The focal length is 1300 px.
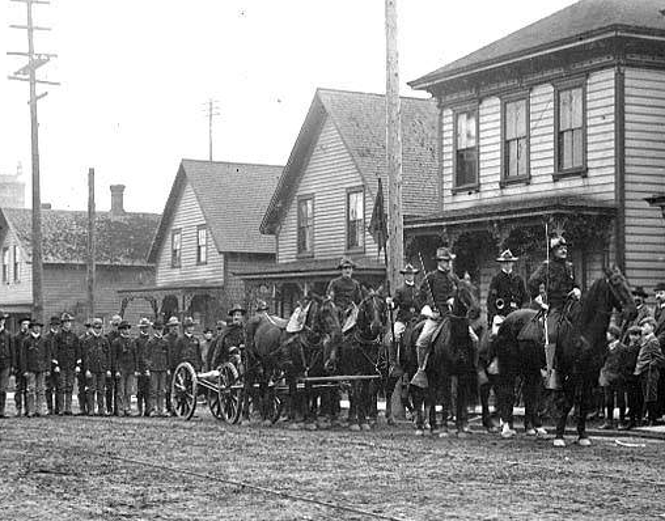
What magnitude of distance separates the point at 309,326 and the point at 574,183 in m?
9.98

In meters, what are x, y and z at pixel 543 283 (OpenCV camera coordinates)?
(2.70, 0.29, 16.62)

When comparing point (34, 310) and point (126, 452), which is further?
point (34, 310)

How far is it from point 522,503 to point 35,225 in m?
27.9

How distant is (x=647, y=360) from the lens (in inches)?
737

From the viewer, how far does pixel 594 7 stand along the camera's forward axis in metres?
29.8

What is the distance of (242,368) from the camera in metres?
21.8

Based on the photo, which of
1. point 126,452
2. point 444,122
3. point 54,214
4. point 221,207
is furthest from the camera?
point 54,214

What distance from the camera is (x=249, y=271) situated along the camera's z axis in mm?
39823

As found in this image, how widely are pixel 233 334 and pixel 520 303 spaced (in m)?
5.73

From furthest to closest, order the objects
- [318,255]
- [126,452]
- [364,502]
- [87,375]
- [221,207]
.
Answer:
1. [221,207]
2. [318,255]
3. [87,375]
4. [126,452]
5. [364,502]

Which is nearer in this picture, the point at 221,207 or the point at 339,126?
the point at 339,126

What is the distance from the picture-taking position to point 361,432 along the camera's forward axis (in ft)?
61.4

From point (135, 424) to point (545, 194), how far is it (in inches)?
465

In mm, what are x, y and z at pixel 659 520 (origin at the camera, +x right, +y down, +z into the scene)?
(2444, 1944, 9712)

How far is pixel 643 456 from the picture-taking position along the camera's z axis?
14514 mm

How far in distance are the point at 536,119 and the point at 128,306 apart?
2850 centimetres

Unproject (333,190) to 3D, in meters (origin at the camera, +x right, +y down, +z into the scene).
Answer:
(0.02, -2.03, 37.83)

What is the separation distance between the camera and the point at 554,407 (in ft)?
65.0

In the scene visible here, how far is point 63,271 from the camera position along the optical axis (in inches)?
2142

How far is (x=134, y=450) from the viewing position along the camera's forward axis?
15.3m

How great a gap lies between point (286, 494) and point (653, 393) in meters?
9.28

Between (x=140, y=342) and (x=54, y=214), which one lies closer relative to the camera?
(x=140, y=342)
